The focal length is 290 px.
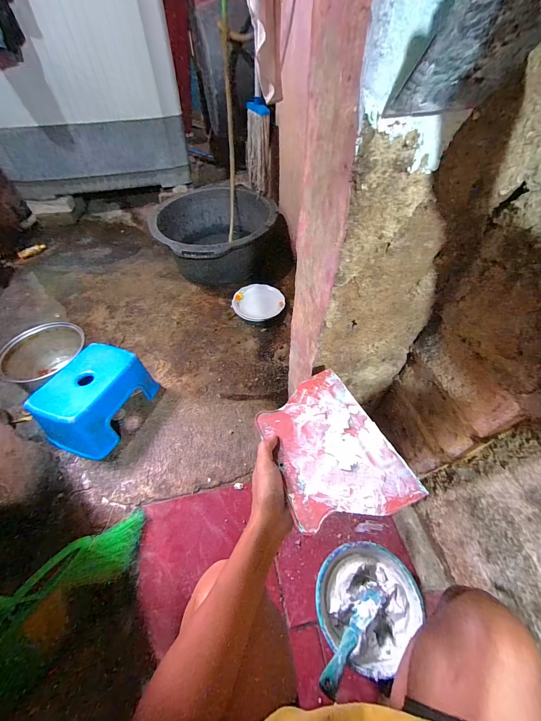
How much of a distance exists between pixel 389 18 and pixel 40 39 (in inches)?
66.55

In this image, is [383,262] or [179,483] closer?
[383,262]

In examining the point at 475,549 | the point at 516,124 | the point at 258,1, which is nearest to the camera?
the point at 516,124

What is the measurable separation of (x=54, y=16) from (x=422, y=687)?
210.1cm

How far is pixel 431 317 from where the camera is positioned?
44.5cm

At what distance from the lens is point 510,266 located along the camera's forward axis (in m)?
0.315

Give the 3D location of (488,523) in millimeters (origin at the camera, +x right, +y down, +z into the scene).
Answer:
(365, 274, 487)

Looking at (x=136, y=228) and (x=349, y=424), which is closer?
(x=349, y=424)

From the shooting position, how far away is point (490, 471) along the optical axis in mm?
462

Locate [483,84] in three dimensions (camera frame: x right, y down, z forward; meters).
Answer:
(0.154, -0.199, 0.209)

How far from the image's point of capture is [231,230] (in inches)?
59.03

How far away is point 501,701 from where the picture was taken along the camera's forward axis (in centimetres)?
32.3

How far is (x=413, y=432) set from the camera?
0.572m

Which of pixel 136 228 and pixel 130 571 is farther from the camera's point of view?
pixel 136 228

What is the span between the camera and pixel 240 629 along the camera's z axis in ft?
1.004

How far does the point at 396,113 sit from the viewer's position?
0.710 ft

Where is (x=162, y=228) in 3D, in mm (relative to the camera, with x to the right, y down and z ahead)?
(-503, -614, 1355)

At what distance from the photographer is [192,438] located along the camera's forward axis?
835mm

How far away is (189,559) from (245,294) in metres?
0.938

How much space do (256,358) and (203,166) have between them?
163.1 cm

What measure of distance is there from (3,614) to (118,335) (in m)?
0.839

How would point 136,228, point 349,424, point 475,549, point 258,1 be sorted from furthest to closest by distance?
1. point 136,228
2. point 258,1
3. point 475,549
4. point 349,424

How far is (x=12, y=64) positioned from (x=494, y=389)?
1.934 meters
